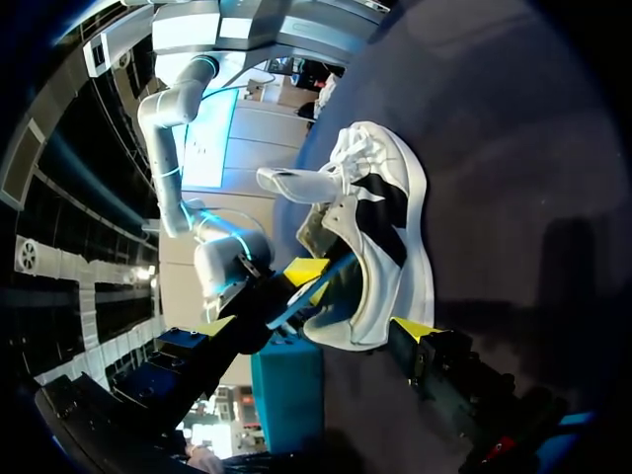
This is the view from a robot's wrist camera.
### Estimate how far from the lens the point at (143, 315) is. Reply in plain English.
In camera coordinates, the point at (143, 315) has a depth of 445 cm.

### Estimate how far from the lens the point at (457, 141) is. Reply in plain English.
In camera coordinates, the point at (457, 141) has a depth of 16 cm.

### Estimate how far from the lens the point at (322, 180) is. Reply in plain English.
In camera coordinates, the point at (322, 180) has a depth of 19 cm.

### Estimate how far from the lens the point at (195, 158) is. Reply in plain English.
In camera coordinates, the point at (195, 158) has a depth of 170 cm.

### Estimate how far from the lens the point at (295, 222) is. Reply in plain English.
In camera coordinates, the point at (295, 222) has a depth of 69 cm.

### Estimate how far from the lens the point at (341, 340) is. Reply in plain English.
In camera coordinates, the point at (341, 340) has a depth of 16 cm.

